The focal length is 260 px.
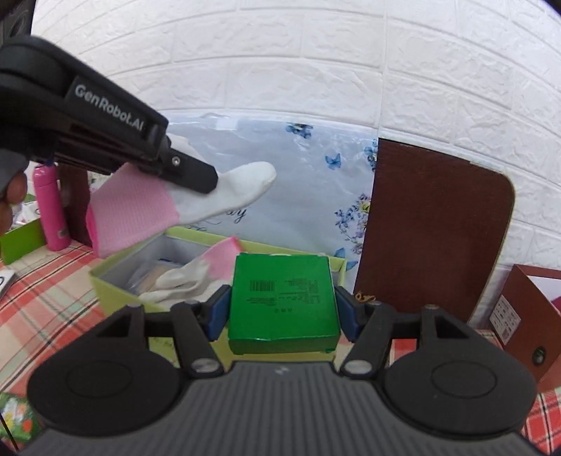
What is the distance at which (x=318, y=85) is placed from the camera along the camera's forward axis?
0.286m

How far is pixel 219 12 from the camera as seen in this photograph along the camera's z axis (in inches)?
10.63

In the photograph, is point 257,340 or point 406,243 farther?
point 406,243

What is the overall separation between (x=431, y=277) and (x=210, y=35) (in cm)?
45.7

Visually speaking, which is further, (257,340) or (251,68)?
(251,68)

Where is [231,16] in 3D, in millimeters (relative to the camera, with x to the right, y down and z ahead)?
(-69, -292, 270)

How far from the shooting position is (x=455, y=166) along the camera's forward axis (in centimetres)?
25.8

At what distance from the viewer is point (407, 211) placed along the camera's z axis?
29.1 centimetres

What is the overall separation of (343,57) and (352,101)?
5.9 cm

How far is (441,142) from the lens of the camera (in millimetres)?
272

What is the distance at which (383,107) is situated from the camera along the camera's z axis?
27.7 centimetres

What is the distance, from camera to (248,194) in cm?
17.5

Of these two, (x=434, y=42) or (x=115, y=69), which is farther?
(x=115, y=69)

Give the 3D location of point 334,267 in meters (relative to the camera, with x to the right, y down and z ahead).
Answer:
(0.068, 0.052, 0.326)

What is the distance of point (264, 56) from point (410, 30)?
0.195 metres

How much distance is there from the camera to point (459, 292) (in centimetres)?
30.5

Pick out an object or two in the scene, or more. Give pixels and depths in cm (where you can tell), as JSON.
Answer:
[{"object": "pink bottle", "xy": [49, 210]}, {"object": "brown board", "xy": [431, 228], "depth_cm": 28.9}, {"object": "red plaid cloth", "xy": [41, 308]}, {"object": "flat green carton", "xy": [282, 301], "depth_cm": 12.6}]

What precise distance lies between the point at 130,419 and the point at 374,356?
2.38 inches
